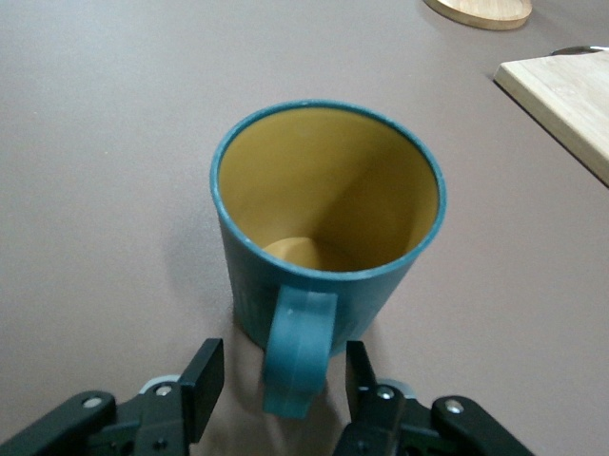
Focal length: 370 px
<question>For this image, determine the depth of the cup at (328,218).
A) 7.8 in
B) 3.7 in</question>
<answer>A</answer>
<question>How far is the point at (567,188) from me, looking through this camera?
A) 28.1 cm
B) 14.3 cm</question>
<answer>A</answer>
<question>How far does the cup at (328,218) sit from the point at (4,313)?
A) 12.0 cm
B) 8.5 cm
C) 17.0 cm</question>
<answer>C</answer>
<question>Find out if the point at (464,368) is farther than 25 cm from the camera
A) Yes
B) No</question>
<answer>B</answer>
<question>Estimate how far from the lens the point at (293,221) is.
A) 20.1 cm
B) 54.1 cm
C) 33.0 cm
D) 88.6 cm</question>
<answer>A</answer>
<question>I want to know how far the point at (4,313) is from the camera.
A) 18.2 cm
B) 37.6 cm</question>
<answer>A</answer>
